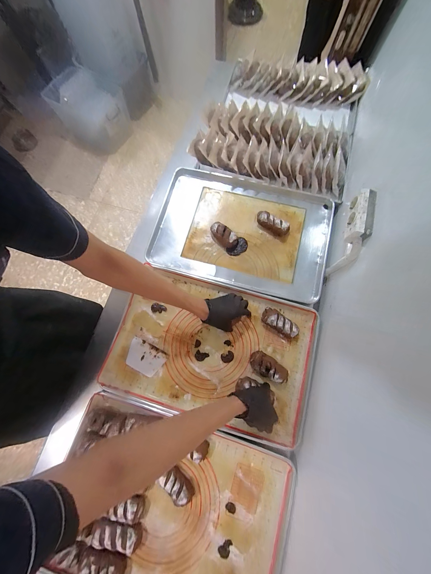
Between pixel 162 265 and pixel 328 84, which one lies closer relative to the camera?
pixel 162 265

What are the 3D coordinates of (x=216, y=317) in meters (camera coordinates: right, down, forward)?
(0.002, 0.088, 0.606)

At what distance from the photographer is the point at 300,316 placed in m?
0.658

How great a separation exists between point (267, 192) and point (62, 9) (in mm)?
1882

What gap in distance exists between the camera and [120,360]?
64.6cm

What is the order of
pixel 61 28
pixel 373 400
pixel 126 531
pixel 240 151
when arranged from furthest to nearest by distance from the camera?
pixel 61 28 → pixel 240 151 → pixel 373 400 → pixel 126 531

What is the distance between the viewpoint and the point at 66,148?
166.9 centimetres

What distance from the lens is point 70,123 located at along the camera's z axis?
5.094ft

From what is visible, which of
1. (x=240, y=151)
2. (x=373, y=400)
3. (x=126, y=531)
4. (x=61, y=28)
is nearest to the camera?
(x=126, y=531)

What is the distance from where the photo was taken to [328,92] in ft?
2.706

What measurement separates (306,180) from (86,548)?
1231 mm

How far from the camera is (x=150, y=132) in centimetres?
173.7

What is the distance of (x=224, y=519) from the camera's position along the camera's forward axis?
1.762 ft

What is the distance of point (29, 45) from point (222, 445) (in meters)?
2.533

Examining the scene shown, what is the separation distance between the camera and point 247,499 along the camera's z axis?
0.544m

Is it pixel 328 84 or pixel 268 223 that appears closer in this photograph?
pixel 268 223

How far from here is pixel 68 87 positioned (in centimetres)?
145.2

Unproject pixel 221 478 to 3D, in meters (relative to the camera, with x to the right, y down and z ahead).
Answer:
(0.017, 0.518, 0.565)

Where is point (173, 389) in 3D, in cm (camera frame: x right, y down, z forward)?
(-12.9, 31.4, 64.0)

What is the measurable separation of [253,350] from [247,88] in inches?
41.58

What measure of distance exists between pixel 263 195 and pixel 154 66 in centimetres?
160.9

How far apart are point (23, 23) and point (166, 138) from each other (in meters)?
1.010
